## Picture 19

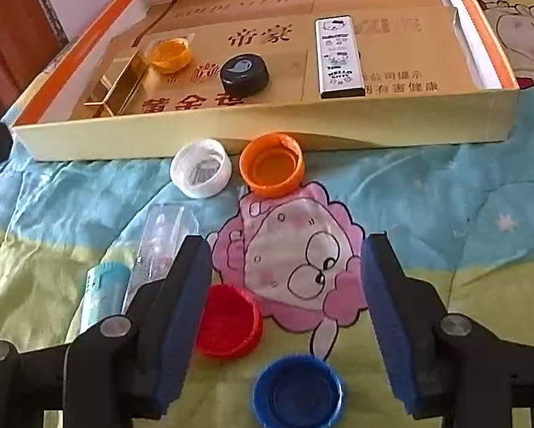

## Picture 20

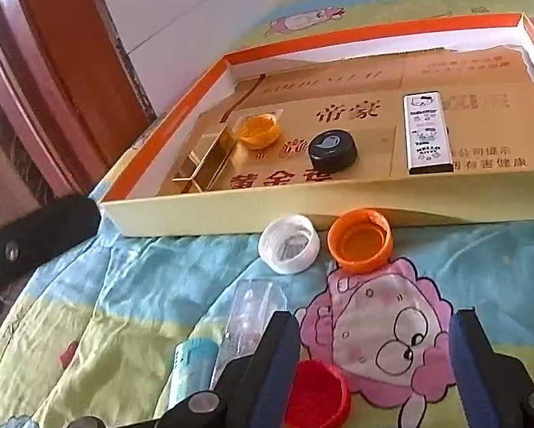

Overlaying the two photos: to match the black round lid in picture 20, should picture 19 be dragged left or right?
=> right
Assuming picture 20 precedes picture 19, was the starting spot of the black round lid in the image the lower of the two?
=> yes
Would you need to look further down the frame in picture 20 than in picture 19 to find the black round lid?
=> yes
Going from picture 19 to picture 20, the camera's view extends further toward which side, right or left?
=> left
